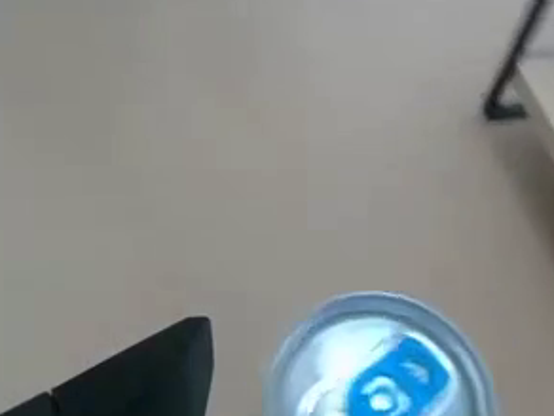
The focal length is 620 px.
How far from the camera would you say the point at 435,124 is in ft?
1.17

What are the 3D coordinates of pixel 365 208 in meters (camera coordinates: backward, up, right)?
(-0.318, 0.000, 0.047)

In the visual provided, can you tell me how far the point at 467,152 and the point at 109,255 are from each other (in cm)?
20.2

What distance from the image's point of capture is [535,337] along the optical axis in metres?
0.28

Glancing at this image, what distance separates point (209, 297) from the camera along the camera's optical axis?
0.28m

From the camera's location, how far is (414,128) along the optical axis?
0.35 meters

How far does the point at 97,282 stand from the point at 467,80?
0.25 m

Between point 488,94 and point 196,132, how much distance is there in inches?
6.76

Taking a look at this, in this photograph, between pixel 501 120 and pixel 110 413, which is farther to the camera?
pixel 501 120

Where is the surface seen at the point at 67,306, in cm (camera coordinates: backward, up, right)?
(-27.7, -4.3, -9.0)

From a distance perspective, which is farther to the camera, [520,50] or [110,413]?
[520,50]

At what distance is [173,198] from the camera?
12.40 inches

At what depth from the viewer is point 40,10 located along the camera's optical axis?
1.279 feet

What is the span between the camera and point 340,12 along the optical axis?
41.0cm

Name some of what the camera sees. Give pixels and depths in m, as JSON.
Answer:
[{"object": "can", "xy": [376, 407], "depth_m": 0.133}]

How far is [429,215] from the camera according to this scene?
31.8cm

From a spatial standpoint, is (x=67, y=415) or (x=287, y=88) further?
(x=287, y=88)

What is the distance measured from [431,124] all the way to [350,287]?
124 millimetres
